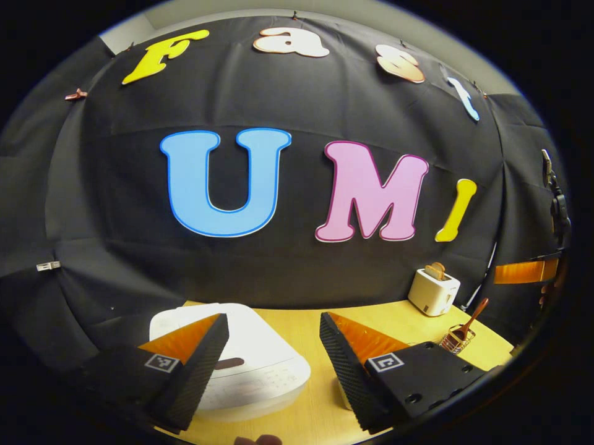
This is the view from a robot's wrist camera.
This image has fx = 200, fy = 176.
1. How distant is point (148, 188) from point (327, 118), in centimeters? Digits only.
52.3
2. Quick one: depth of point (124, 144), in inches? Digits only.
14.2
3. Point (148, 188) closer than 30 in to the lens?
yes
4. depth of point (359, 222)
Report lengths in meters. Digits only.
0.548
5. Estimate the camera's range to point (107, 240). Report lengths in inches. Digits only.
17.1
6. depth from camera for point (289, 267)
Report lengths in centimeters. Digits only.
57.5
